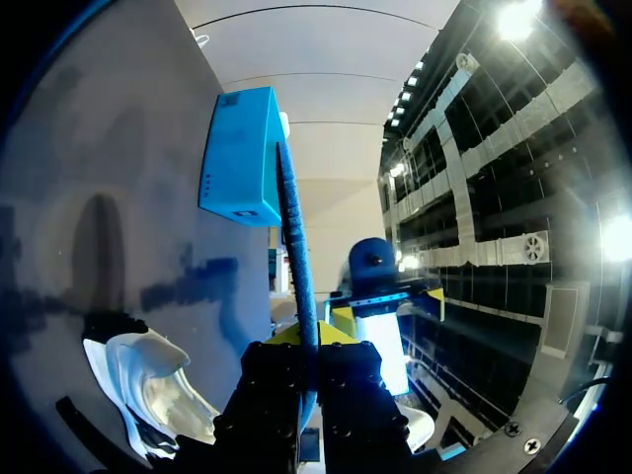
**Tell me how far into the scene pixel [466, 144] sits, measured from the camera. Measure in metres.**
I'd estimate 3.443 metres.

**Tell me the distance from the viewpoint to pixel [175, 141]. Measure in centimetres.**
About 27.1 centimetres.

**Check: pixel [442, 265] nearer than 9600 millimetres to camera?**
Yes.

